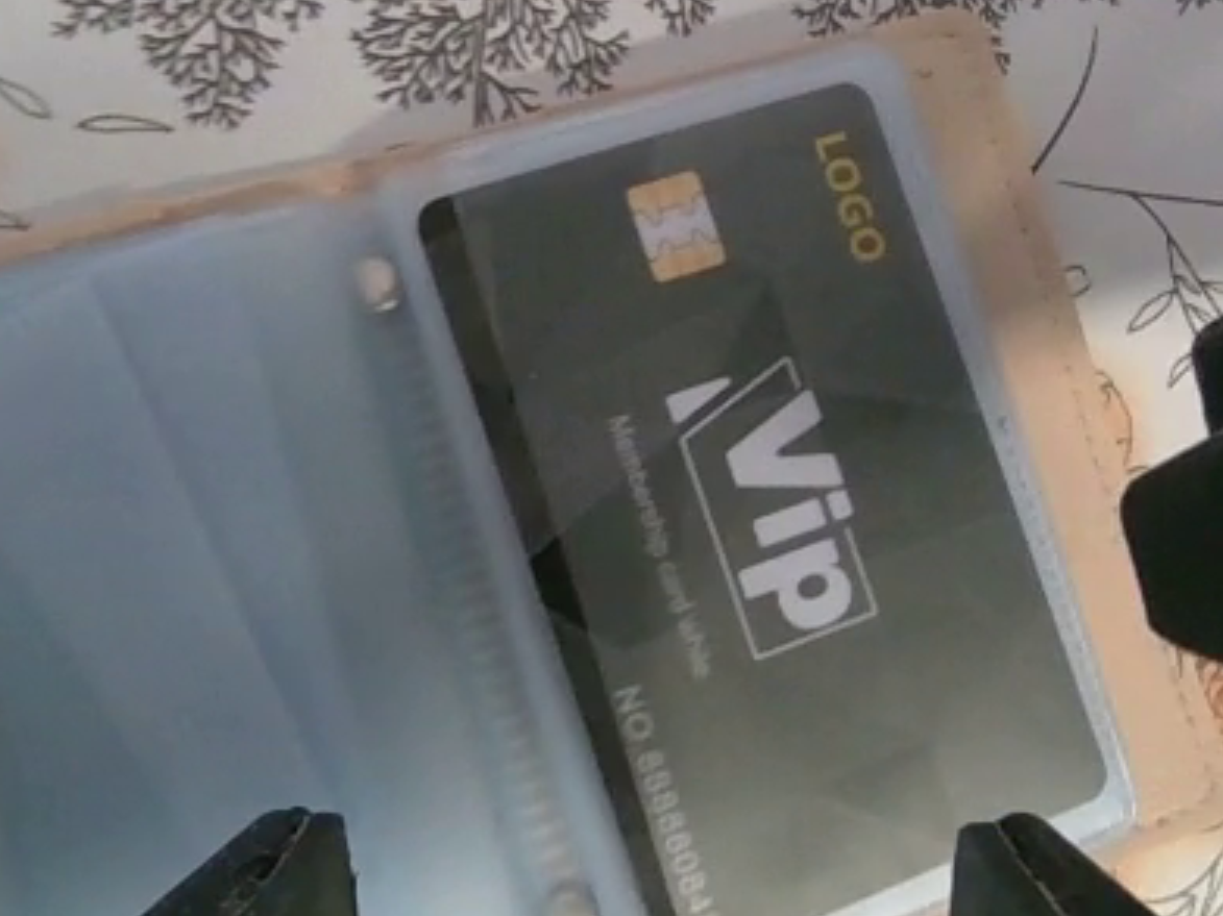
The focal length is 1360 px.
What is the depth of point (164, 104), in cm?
15.4
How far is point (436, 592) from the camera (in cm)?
14.2
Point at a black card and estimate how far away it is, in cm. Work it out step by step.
Location: (808, 636)
Edge pixels: (642, 139), (891, 883)
Span in the image = √((891 − 642)² + (883 − 139)²) = 785 px
Actual span ≈ 8.5 cm
Depth = focal length × actual span ÷ span in the image = 1360 × 8.5 ÷ 785 = 14.7 cm
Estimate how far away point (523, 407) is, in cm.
14.3
